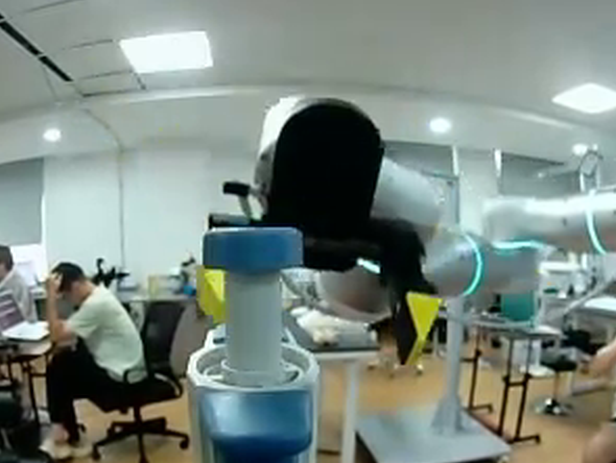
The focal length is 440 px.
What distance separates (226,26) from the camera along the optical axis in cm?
267.9

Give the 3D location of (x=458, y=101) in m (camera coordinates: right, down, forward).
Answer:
(1.475, -1.316, 4.059)

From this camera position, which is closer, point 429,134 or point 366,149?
point 366,149

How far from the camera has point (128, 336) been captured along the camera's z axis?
2.217m

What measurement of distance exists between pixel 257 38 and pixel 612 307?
3183 mm

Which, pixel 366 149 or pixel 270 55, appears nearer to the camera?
pixel 366 149

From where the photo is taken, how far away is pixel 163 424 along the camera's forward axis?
244.0 centimetres

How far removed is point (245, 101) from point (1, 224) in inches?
145.12

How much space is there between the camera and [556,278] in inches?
178.26

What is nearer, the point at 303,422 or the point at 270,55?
the point at 303,422

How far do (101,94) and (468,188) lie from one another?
469.3cm

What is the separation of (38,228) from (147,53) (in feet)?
11.043

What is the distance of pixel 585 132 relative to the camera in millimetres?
4352

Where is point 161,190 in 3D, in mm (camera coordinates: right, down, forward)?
(-1737, -531, 5154)

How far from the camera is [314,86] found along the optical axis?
384.0cm

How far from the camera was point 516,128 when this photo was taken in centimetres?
463.9

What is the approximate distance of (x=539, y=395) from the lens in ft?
10.504

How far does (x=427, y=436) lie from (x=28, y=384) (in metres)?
2.570

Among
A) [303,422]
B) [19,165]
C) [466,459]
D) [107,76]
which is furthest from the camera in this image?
[19,165]

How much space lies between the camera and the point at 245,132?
201.34 inches

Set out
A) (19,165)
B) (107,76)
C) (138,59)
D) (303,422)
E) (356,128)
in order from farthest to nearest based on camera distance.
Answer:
(19,165) > (107,76) > (138,59) > (356,128) > (303,422)

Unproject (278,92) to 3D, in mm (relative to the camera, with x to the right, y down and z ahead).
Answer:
(-228, -1240, 3802)

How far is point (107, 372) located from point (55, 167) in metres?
3.915
